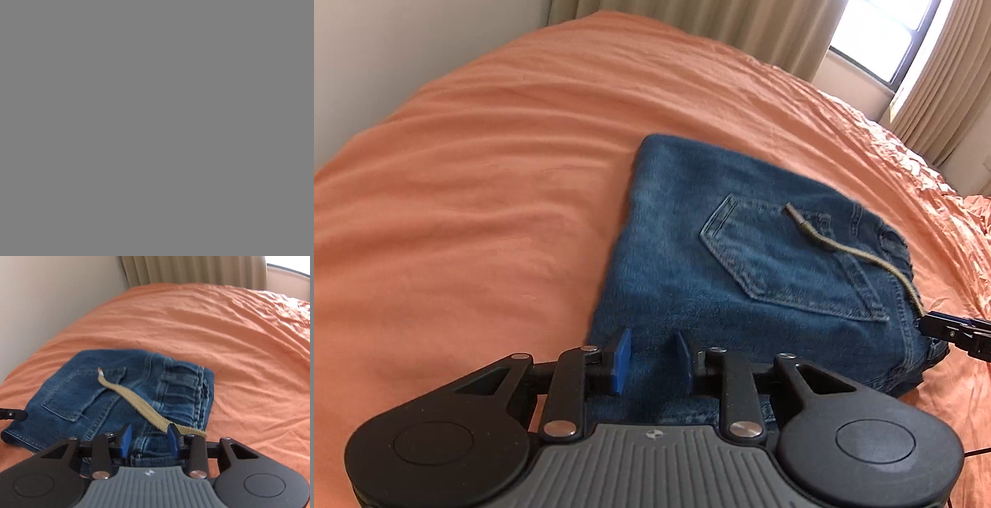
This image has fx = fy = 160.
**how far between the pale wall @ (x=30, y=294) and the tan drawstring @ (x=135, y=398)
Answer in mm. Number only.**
1137

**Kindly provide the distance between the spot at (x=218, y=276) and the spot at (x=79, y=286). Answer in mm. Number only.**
1199

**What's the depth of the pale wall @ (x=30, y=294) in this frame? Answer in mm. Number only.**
746

